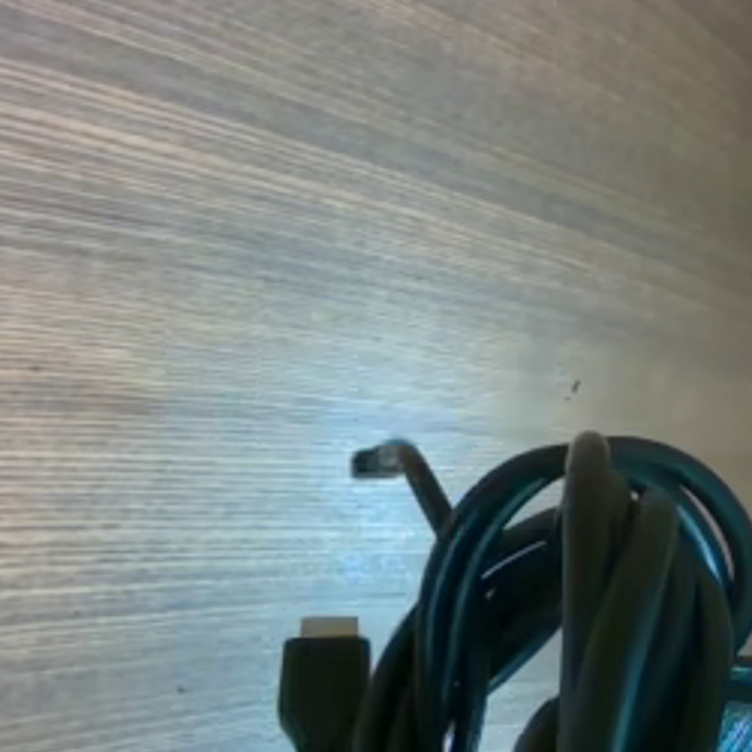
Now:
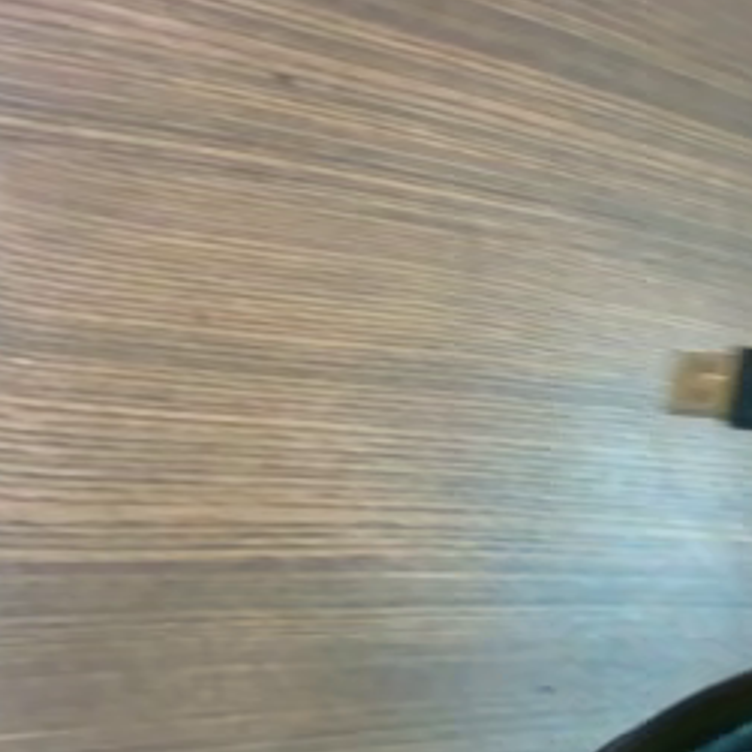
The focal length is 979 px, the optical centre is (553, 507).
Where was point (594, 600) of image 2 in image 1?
[226, 601]
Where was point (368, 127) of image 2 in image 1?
out of view
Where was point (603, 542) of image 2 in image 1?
[233, 547]
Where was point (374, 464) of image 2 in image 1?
out of view
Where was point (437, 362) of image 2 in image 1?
[41, 383]
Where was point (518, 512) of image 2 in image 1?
[140, 524]
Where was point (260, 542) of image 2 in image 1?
out of view
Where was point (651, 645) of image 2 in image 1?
hidden
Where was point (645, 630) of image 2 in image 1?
[281, 625]
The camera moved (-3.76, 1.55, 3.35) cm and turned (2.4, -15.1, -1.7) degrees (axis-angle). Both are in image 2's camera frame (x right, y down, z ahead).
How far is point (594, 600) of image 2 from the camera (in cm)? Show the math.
Same point in image 1: (226, 601)
Lens distortion: small
Without the rotation = (226, 601) rotated by (-2.4, 15.1, 1.7) degrees = (491, 631)
Parallax in x = 491 - 594 = -103 px
Pixels from centre = 491 - 553 = -62 px
Depth = (focal length × move right - pixels from centre × move ahead) / parallax = (979 × (-3.76) - (-62) × 3.35) / (-103) = (-3681.04 - (-207.7)) / (-103) = -3473.34 / (-103) = 33.7 cm
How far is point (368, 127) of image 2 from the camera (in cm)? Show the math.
Same point in image 1: out of view, so can't triangulate
Depth ≈ 27.6 cm
